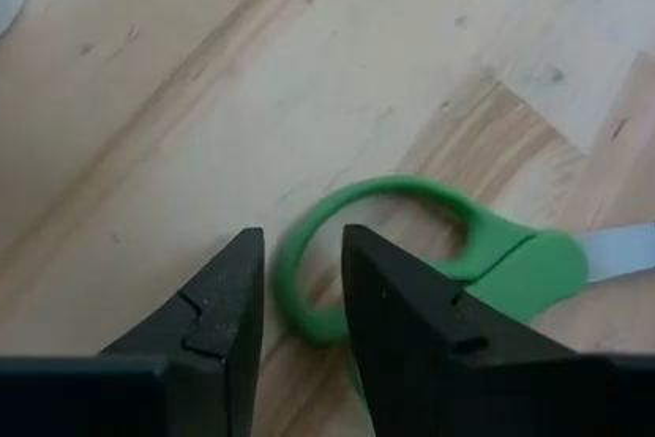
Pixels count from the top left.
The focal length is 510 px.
Listing the green scissors and the blade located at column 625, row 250 by position from left to right, someone accidentally reversed the order. Which ended up first, the blade or the green scissors?
the blade
Would moving the blade a bit to the right, as the camera sees it, bring it sideways closer to the green scissors?
no
